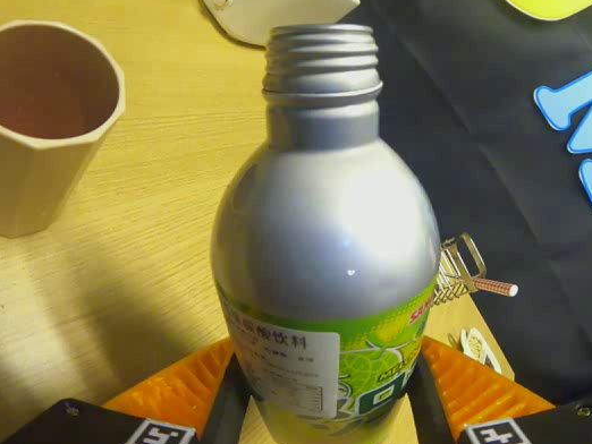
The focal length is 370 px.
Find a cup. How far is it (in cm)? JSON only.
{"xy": [30, 114], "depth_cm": 18.2}
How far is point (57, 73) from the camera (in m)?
0.171
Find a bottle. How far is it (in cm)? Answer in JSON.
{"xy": [327, 233], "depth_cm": 7.7}
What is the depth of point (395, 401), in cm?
11.6
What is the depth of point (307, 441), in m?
0.115
